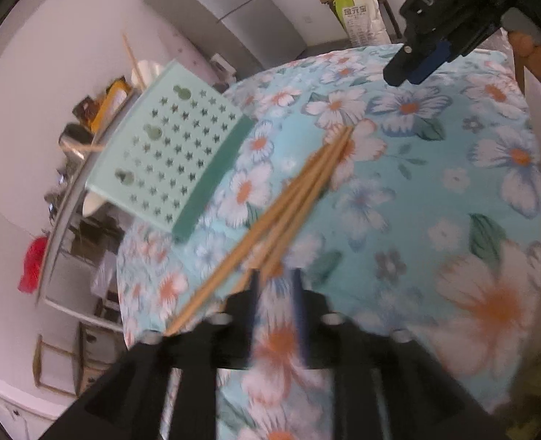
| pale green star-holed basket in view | yes |
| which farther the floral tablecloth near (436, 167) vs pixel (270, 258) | pixel (270, 258) |
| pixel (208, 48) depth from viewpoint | 1.55 m |
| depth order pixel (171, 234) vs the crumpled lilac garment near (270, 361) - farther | can't see any crumpled lilac garment |
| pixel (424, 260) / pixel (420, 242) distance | 0.01 m |
